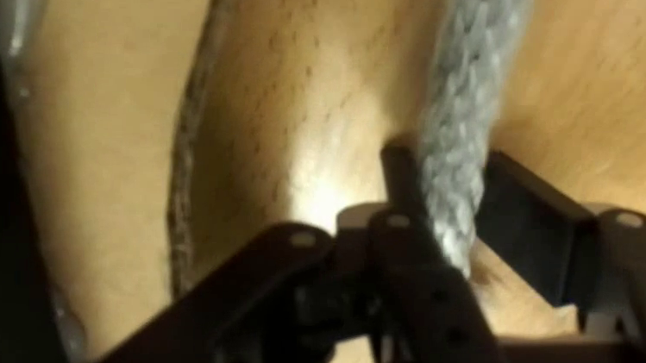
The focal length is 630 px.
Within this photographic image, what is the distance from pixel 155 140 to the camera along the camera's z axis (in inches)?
4.53

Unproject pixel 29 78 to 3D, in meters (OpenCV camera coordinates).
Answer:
(-0.049, -0.017, 0.108)

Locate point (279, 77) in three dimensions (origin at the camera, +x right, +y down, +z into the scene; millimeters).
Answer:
(-11, -27, 163)

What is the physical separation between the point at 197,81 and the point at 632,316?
3.12 inches

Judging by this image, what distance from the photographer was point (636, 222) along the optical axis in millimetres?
119

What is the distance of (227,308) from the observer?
0.10m

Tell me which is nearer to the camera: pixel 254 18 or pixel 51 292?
pixel 51 292

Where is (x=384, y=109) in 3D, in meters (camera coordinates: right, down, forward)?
(0.016, -0.019, 0.162)

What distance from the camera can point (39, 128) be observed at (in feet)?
0.37

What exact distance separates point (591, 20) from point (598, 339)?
80 millimetres

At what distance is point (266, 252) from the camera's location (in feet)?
0.38

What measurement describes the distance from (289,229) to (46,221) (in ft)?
0.15

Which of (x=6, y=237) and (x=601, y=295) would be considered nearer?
(x=601, y=295)

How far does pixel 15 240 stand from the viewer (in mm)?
118

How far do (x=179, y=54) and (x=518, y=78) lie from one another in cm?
8.5

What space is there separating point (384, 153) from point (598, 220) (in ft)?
0.19

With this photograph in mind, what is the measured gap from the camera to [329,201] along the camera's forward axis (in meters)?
0.18

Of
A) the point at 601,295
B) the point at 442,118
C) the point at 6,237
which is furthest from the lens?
the point at 442,118

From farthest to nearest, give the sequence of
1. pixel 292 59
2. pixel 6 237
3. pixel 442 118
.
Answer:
pixel 292 59 → pixel 442 118 → pixel 6 237

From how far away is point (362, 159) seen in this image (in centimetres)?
17.1

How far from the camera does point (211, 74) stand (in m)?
0.17

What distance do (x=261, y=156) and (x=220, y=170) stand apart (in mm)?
13
